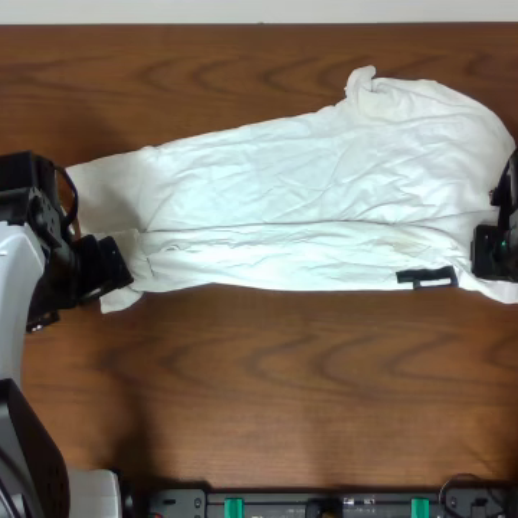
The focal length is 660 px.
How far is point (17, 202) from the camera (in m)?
0.581
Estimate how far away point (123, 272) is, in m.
0.774
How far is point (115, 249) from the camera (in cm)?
78.4
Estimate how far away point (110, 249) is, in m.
0.791
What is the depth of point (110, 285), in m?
0.754
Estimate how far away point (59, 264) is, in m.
0.675
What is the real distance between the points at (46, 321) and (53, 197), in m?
0.172
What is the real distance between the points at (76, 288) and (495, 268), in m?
0.515
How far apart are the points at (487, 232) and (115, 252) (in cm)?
46.9
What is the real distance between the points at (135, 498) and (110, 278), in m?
0.246
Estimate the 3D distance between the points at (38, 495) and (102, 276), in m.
0.344
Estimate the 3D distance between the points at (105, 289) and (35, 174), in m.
0.157
